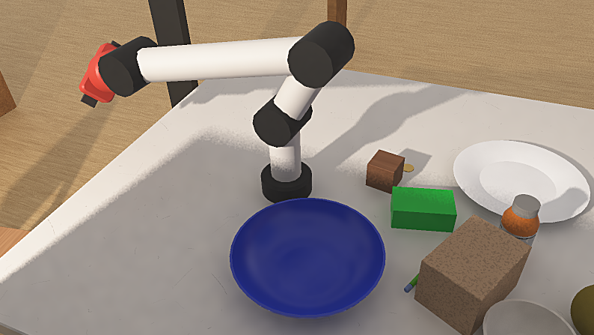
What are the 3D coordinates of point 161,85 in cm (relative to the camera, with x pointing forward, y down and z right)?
(268.6, -46.3, -76.4)

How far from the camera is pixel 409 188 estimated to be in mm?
689

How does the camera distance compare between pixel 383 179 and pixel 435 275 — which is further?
pixel 383 179

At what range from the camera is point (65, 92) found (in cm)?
265.1

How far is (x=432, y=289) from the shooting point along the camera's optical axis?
54.6 cm

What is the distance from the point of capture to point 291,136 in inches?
25.03

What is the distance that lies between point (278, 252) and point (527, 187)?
39.6 centimetres

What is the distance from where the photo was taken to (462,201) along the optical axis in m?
0.714

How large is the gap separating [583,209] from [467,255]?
0.823 ft

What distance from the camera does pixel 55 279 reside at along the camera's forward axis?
0.623 meters

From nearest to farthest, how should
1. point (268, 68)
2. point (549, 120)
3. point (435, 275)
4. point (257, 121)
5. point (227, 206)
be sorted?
point (435, 275) < point (268, 68) < point (257, 121) < point (227, 206) < point (549, 120)

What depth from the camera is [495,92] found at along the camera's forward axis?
2.515 meters

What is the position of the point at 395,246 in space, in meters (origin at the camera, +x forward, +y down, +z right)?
(0.649, 0.108, 0.134)

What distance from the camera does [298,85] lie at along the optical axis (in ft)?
1.934

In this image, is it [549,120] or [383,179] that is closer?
[383,179]

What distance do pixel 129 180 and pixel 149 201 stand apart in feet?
0.226

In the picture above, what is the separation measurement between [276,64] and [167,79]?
0.153 m
